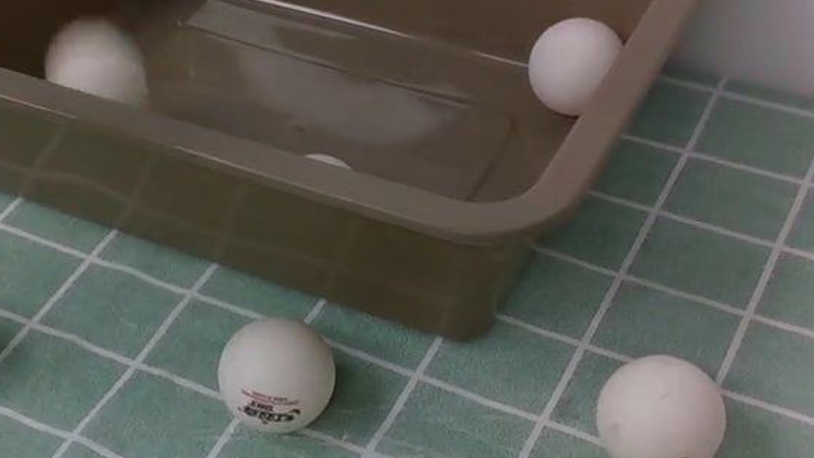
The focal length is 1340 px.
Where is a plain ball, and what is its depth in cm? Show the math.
Position in the image: (658, 404)
Opposite edges: (597, 416), (724, 416)
Span in the image = 724 − 597 = 127 px
Real span ≈ 3.9 cm
Depth = focal length × real span / span in the image = 1340 × 3.9 / 127 = 41.1 cm
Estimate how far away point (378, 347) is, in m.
0.494
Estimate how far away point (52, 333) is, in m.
0.510
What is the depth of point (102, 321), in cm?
51.2
